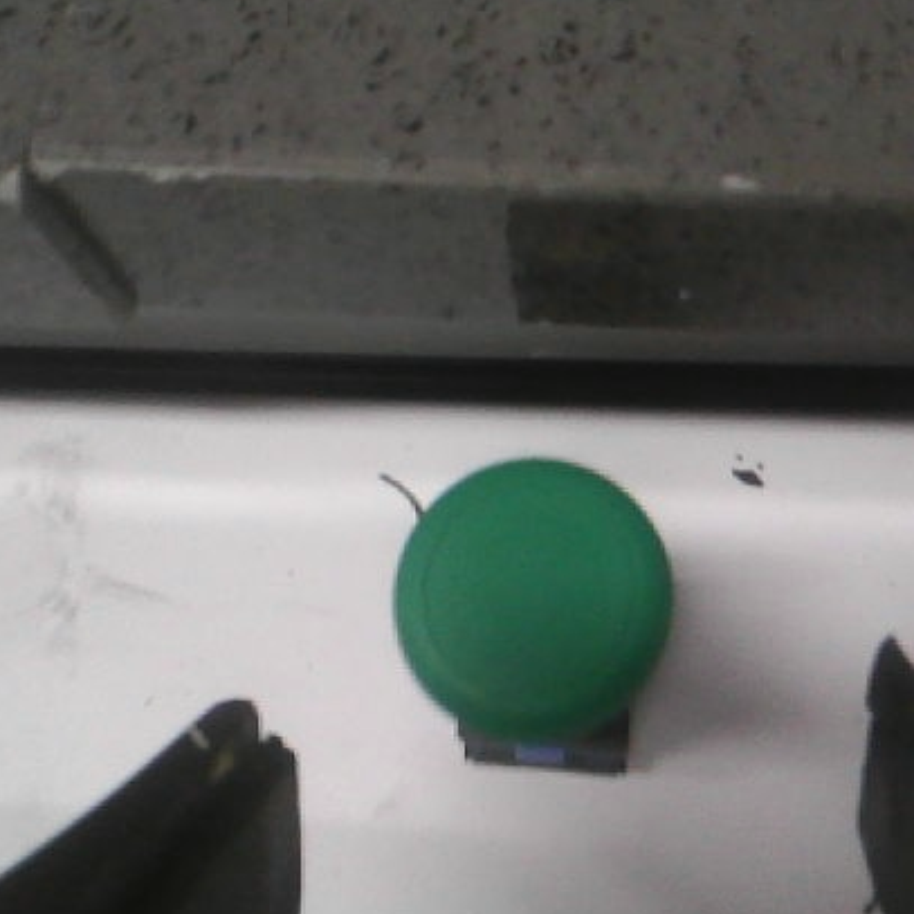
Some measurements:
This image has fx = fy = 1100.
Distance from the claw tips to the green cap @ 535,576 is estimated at 0.039 m.
